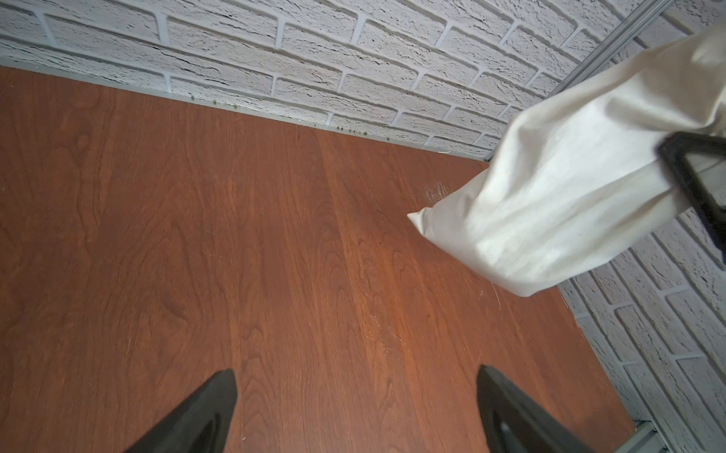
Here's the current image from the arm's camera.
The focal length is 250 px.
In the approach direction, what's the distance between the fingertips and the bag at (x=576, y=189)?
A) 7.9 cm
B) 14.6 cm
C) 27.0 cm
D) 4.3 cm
B)
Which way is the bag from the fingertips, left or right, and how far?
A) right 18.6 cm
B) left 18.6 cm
A)
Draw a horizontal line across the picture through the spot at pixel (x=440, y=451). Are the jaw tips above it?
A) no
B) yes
B)
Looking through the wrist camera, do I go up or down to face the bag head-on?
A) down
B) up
B)
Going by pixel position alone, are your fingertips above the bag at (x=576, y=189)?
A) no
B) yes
A)
